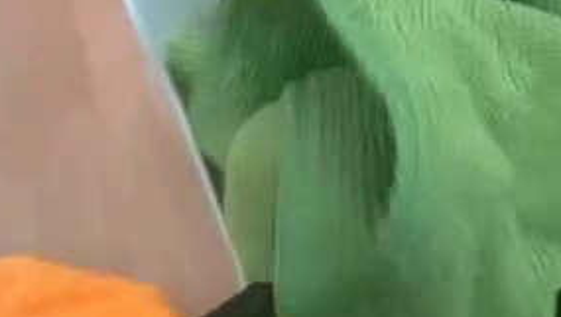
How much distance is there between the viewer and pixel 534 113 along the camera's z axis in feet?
0.464

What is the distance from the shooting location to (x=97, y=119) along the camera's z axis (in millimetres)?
244

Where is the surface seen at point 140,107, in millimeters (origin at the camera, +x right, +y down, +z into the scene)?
(-50, -18, 245)

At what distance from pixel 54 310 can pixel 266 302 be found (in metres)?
0.116

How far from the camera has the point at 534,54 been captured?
14.5 centimetres

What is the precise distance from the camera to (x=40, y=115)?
0.806 feet

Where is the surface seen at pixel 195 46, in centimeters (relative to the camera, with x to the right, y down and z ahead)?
(-2.3, -3.2, 19.0)

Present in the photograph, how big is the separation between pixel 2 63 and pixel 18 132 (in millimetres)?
29

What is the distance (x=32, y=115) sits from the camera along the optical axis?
24.6 cm

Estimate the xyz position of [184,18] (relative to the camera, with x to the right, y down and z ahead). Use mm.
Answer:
(-27, -41, 196)

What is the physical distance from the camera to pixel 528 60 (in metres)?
0.145

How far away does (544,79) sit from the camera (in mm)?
143

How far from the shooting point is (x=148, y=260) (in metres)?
0.225

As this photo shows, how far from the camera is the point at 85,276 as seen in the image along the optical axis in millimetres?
201
